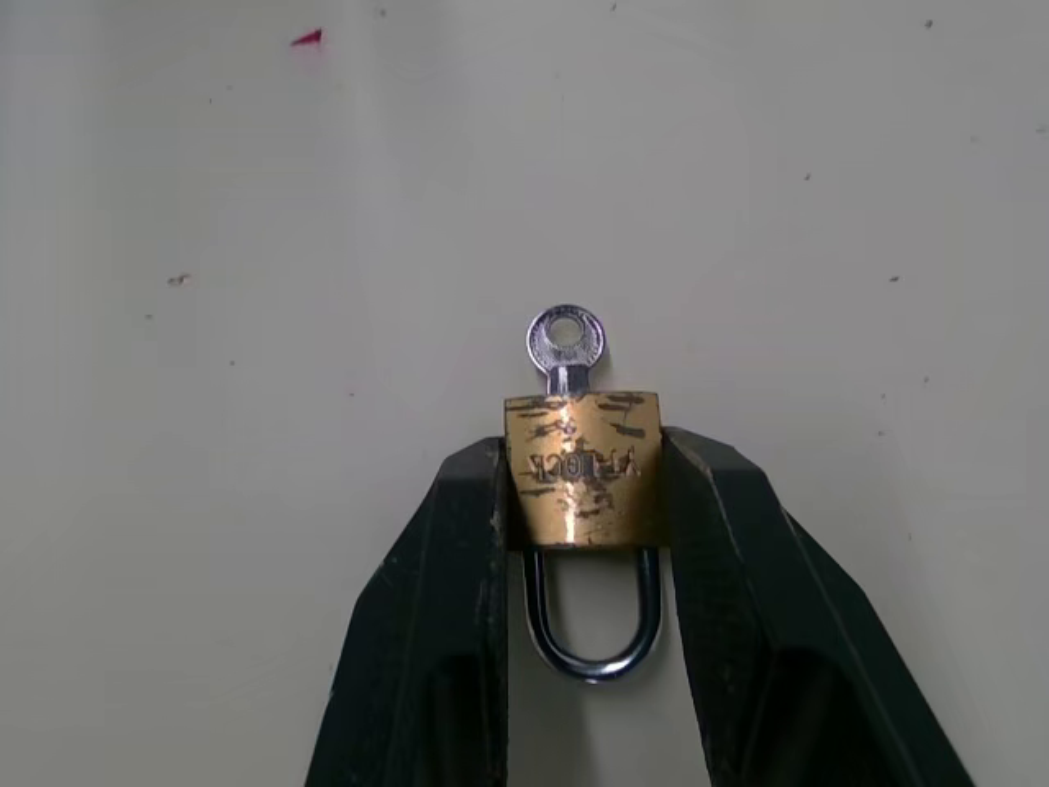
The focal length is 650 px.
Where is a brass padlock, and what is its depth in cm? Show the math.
Pixel: (584, 450)
Endpoints: (574, 308), (601, 679)
Apparent size = √((601 - 574)² + (679 - 308)²) = 372 px
Real size ≈ 5.9 cm
Distance = focal length × real size / apparent size = 650 × 5.9 / 372 = 10.3 cm
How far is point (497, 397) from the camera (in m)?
0.11
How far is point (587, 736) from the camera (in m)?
0.09
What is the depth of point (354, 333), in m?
0.11
